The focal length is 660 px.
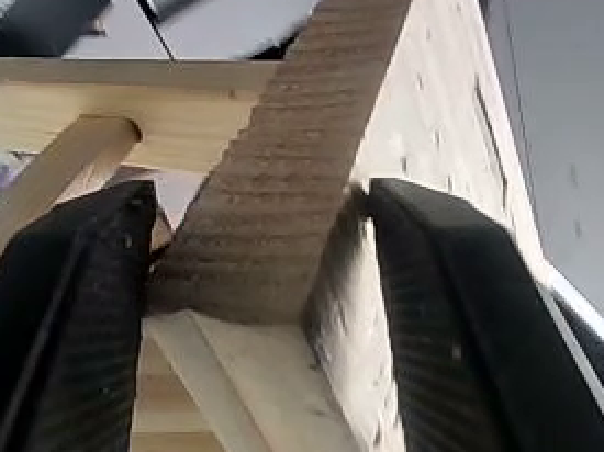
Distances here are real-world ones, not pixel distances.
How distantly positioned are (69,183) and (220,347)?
4.37 inches

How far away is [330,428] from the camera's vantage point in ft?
0.315

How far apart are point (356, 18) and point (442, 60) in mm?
27

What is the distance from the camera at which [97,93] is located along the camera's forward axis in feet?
0.659

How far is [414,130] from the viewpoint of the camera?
13.1 cm

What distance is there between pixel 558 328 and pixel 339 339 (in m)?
0.034

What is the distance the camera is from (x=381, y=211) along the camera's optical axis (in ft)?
0.309

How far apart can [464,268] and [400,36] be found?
72 millimetres

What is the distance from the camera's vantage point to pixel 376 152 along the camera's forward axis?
0.370ft

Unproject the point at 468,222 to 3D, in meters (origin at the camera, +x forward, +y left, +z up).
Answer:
(0.078, -0.019, 0.001)

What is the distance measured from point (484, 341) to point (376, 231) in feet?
0.115

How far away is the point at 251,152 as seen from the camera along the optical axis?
112 millimetres

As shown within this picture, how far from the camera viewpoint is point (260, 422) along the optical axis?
99mm

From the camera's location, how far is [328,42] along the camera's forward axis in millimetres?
133

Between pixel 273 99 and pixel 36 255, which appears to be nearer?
pixel 36 255

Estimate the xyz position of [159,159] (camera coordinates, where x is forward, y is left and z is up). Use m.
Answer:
(0.208, 0.045, 0.021)

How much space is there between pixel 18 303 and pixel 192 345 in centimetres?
2.9

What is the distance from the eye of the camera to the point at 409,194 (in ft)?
0.296

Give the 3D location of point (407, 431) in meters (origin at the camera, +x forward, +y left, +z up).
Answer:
(0.083, -0.012, -0.024)
